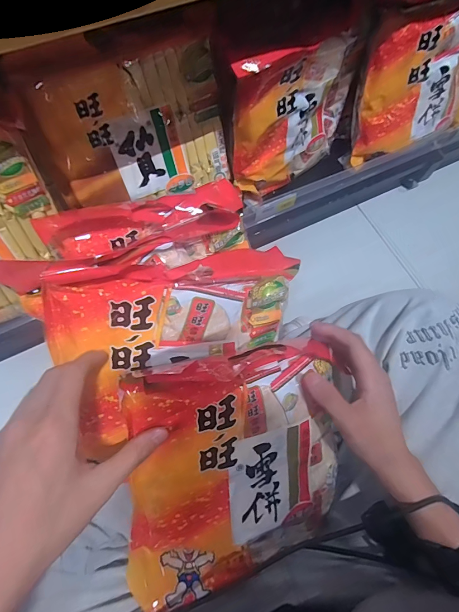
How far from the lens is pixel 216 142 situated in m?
0.52

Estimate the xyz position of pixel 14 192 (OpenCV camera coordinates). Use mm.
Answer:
(-249, -131, 401)

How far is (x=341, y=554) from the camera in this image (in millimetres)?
407

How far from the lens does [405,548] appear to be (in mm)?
346

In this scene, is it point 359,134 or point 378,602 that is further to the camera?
point 359,134

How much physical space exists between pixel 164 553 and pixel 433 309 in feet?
1.29

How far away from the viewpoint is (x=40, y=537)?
201 millimetres

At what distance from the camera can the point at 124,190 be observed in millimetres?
513

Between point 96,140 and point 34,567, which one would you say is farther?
point 96,140

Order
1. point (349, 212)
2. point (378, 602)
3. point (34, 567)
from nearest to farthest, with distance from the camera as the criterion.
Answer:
point (34, 567) < point (378, 602) < point (349, 212)

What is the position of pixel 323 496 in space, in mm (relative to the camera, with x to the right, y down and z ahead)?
(108, 221, 402)

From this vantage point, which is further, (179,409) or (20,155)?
(20,155)

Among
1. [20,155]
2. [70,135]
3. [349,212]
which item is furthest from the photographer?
[349,212]

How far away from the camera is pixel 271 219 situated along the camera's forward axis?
0.60 m

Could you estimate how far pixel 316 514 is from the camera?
40.5 cm

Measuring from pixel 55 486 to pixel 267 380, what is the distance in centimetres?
19.5

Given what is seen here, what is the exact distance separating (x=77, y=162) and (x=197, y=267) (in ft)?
0.84

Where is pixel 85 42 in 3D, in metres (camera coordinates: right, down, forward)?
(-0.163, -0.298, 0.392)

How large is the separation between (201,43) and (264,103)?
0.345ft

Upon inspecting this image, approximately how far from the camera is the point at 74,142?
1.456 ft

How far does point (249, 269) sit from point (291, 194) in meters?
0.28

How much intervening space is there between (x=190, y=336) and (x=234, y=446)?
11.2 centimetres

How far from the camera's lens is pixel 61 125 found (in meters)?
0.42
